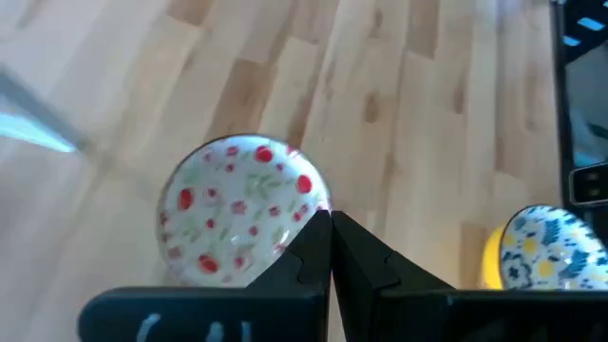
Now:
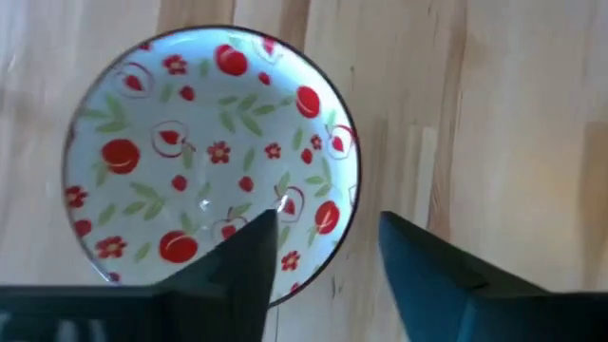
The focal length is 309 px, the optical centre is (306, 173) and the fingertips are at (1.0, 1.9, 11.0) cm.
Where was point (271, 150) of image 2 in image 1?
[273, 210]
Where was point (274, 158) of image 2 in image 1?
[274, 215]
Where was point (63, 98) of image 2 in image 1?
[137, 159]
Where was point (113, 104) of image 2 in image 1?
[192, 168]
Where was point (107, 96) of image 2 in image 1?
[191, 163]
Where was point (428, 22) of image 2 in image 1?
[373, 148]
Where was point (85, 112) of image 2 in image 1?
[180, 169]
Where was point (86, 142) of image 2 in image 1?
[176, 187]
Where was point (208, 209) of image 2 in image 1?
[225, 244]
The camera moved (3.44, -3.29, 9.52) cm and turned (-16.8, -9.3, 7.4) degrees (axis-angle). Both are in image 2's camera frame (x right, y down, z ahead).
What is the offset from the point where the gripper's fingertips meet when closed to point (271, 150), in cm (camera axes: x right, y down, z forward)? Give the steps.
Match in image 1: (273, 210)
Lens distortion: small
With the camera's turn undone = (273, 210) rotated by (16.8, 9.3, -7.4) degrees = (323, 119)
Shift in x = 323 - 271 = 52 px
Pixels from centre = 323 - 306 = 17 px
Depth = (focal length * move right - pixels from centre * move ahead) / shift = (309 * 3.44 - 17 * 9.52) / 52 = (1062.96 - 161.84) / 52 = 901.12 / 52 = 17.3 cm
Right of the camera = (x - centre x) * depth / focal length = (271 - 306) * 17.3 / 309 = -2.0 cm
Down from the camera = (y - centre y) * depth / focal length = (150 - 173) * 17.3 / 309 = -1.3 cm
Offset = (right, down, depth) - fingertips = (-2.0, -1.3, 17.3) - (1.0, 1.9, 11.0) = (-3.0, -3.2, 6.3) cm
Is that point where the fingertips would close? no
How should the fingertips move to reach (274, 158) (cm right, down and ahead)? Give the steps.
Match in image 1: (274, 215)
Lens distortion: small
With the camera's turn undone = (274, 215) rotated by (16.8, 9.3, -7.4) degrees = (324, 124)
Shift in x = 324 - 274 = 50 px
Pixels from centre = 324 - 306 = 18 px
Depth = (focal length * move right - pixels from centre * move ahead) / shift = (309 * 3.44 - 18 * 9.52) / 50 = (1062.96 - 171.36) / 50 = 891.6 / 50 = 17.8 cm
Right of the camera = (x - centre x) * depth / focal length = (274 - 306) * 17.8 / 309 = -1.8 cm
Down from the camera = (y - centre y) * depth / focal length = (158 - 173) * 17.8 / 309 = -0.9 cm
Offset = (right, down, depth) - fingertips = (-1.8, -0.9, 17.8) - (1.0, 1.9, 11.0) = (-2.8, -2.8, 6.8) cm
Is that point where the fingertips would close? no
